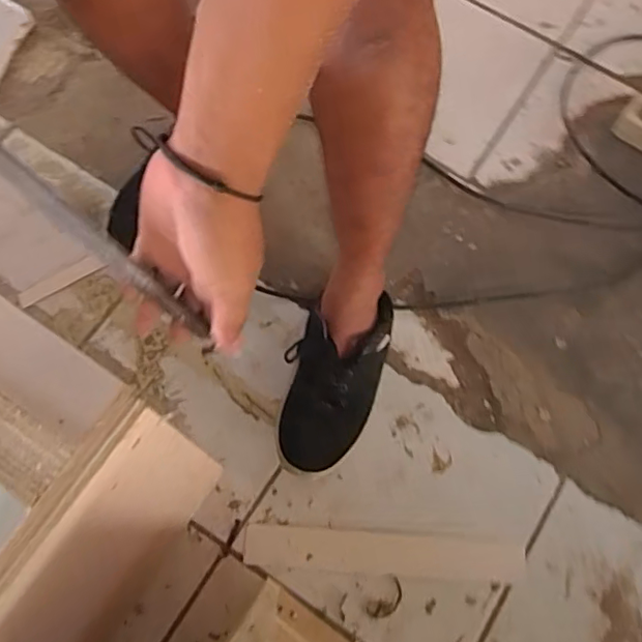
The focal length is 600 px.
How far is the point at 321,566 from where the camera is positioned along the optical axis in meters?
0.708

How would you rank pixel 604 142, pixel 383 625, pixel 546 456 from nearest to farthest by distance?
pixel 383 625 < pixel 546 456 < pixel 604 142

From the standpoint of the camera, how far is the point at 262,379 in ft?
2.518

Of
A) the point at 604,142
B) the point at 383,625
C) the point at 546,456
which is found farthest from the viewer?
the point at 604,142

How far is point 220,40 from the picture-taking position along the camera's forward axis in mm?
275

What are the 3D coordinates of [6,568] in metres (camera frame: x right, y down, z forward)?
(-0.169, 0.133, 0.320)

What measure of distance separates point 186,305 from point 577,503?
589mm

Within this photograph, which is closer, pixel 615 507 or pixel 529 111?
pixel 615 507

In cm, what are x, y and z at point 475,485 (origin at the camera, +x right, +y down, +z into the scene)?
(19.4, 20.6, 74.6)

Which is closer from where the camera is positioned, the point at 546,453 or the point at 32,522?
the point at 32,522

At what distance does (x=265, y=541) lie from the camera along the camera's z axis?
2.326 ft

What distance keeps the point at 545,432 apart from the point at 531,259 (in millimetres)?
241

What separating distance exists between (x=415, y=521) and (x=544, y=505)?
0.165 meters

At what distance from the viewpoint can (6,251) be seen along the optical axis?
80.2cm

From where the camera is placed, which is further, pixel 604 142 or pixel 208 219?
pixel 604 142

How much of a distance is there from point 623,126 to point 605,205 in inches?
5.30

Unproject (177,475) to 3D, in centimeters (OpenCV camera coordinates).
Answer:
(-14.0, 15.1, 58.1)

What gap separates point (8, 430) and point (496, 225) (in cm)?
69.6

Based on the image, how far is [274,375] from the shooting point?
77.0 cm

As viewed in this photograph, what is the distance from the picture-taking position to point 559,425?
2.538 ft

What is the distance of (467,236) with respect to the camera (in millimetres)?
846

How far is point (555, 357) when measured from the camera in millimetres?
801

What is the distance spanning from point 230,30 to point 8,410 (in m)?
0.242
